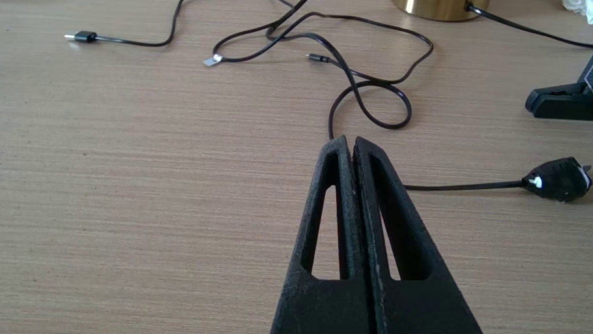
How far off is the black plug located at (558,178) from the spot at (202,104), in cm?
29.4 centimetres

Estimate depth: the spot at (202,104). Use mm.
377 millimetres

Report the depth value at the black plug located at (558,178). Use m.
0.304 metres

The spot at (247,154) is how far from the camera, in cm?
33.6 centimetres

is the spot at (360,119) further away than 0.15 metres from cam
yes

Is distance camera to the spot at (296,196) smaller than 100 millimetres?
no

